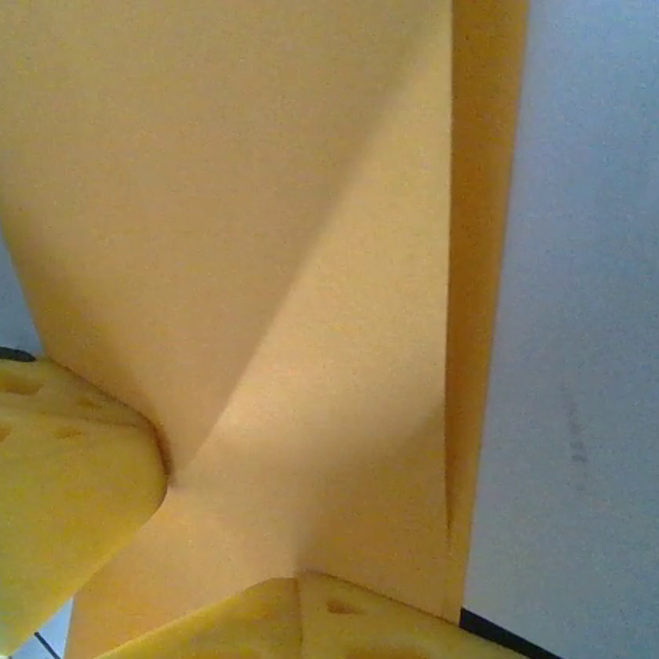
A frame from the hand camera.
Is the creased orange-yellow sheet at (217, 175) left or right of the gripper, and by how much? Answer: Left by 10 millimeters
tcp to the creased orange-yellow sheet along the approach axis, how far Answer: About 6 millimeters
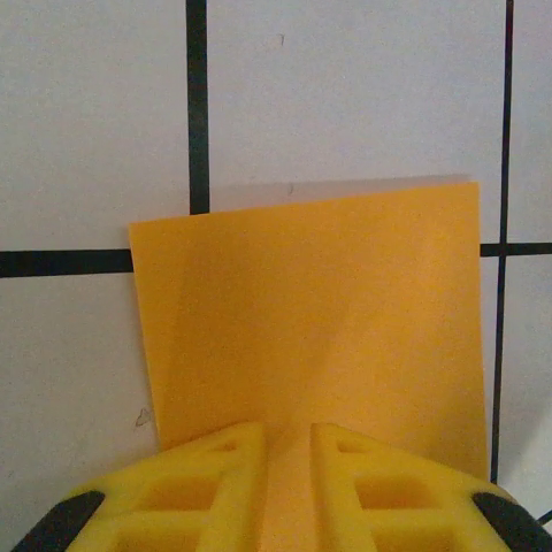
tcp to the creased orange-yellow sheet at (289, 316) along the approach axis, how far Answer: About 13 millimeters
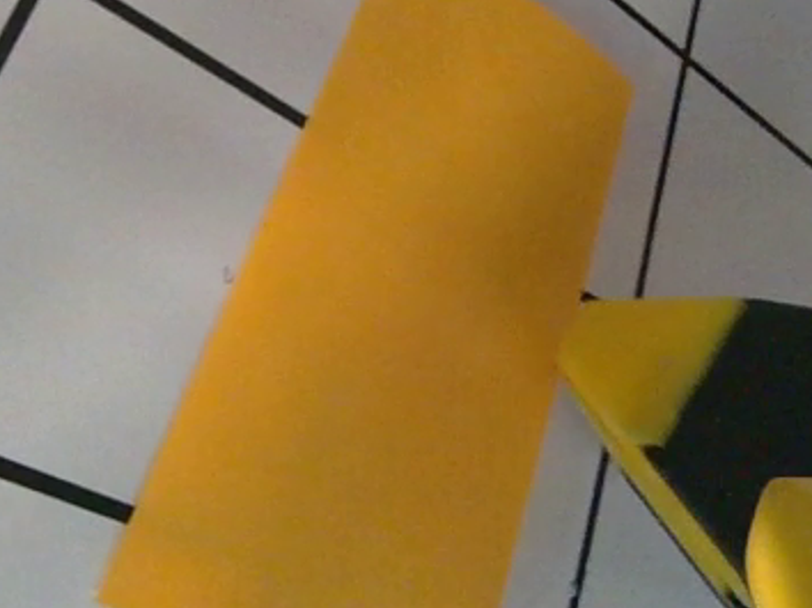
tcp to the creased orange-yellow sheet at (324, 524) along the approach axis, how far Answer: About 87 millimeters
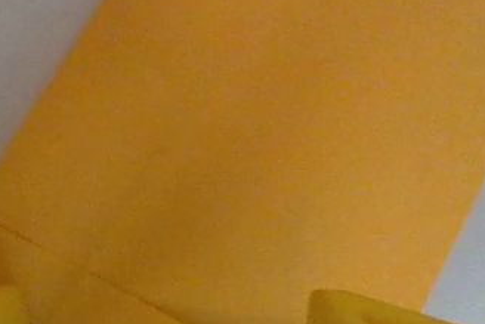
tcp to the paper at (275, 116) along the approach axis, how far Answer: About 34 millimeters
